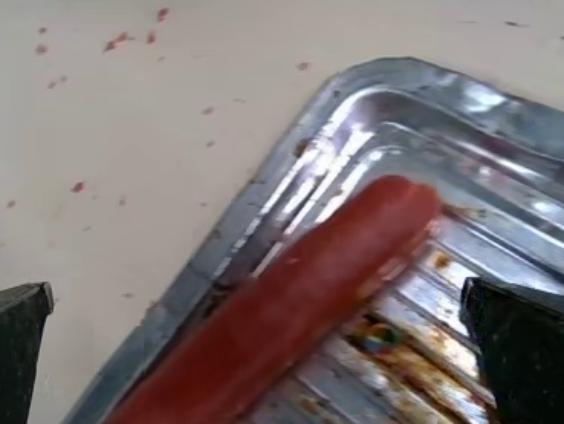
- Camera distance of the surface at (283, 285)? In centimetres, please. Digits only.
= 12.3
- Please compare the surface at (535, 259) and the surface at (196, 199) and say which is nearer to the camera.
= surface at (535, 259)
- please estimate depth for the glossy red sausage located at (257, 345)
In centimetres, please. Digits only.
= 11.9
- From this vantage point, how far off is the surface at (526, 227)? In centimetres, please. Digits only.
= 12.7
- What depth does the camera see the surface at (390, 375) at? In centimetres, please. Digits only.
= 12.4
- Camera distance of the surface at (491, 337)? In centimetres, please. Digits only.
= 9.9
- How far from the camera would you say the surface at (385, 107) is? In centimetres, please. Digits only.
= 14.7
